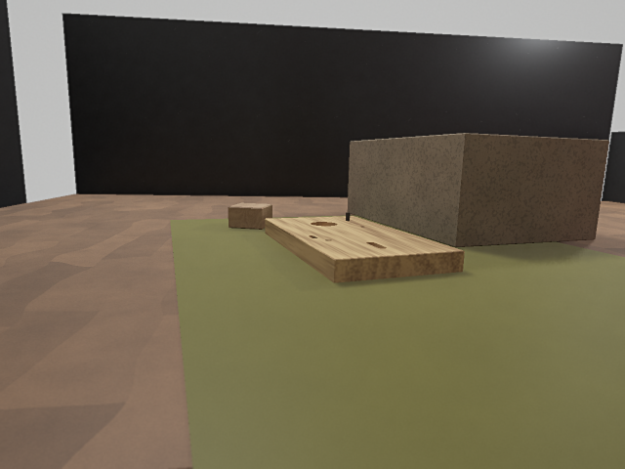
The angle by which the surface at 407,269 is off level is 90°.
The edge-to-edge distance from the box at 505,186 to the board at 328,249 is 5 cm.
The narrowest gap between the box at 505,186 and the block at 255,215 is 13 cm.
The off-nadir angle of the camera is 80°.
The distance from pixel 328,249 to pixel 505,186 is 19 cm.
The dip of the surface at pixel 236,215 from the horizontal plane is 90°.
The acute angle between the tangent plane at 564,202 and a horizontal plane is 90°.
